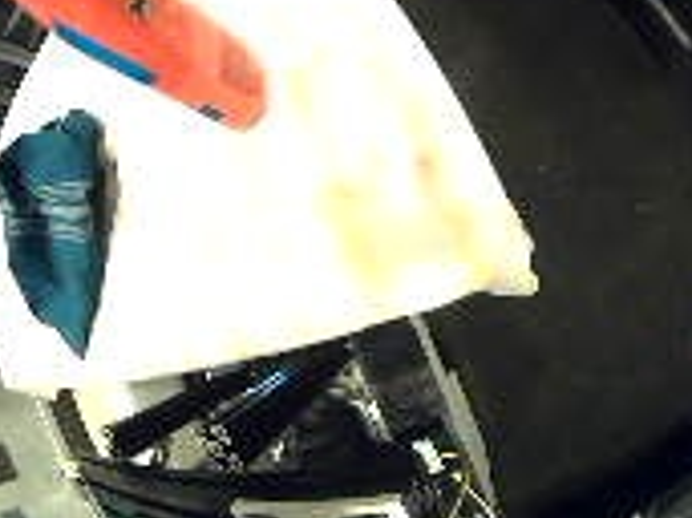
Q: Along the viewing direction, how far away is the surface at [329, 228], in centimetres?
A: 21.8
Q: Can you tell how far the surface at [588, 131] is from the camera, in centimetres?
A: 64.9
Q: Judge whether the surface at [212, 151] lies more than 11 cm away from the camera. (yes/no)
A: Yes
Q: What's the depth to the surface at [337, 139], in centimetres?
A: 21.2
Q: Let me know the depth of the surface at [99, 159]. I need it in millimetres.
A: 322
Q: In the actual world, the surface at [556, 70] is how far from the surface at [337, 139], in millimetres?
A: 893
